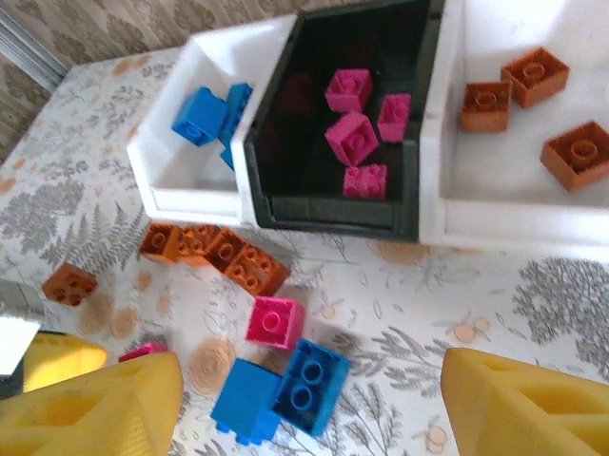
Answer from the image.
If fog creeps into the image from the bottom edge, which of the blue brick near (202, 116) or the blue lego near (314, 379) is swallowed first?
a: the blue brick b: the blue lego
b
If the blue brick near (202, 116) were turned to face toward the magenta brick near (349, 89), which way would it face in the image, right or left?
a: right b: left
a
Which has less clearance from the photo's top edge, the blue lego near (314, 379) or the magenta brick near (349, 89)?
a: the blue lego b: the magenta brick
b
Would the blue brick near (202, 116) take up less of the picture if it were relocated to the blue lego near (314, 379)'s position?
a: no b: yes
a
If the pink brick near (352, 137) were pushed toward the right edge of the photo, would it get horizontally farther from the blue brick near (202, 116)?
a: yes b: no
a
